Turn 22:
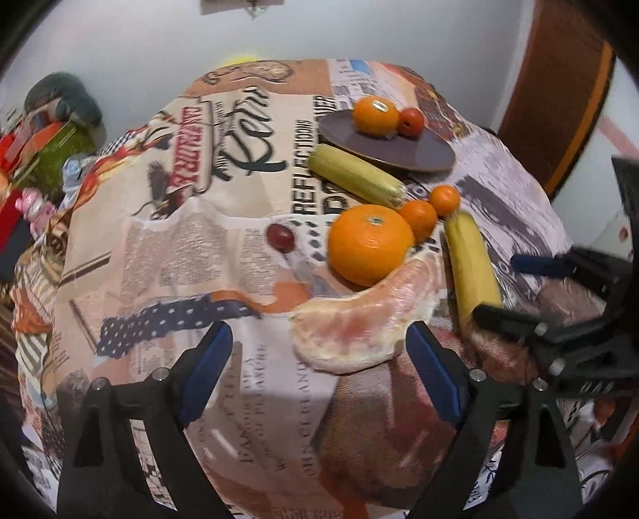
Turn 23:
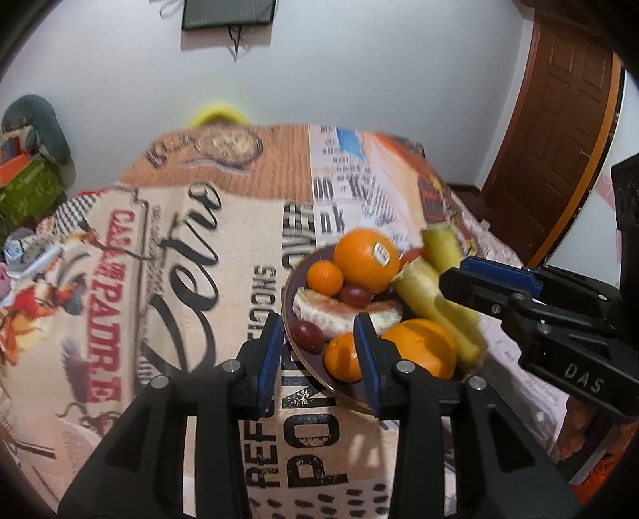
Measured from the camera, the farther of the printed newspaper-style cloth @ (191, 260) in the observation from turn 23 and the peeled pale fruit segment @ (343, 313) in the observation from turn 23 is the printed newspaper-style cloth.
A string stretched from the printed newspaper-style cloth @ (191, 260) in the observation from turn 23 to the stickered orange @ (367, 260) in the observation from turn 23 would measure 17.5 cm.
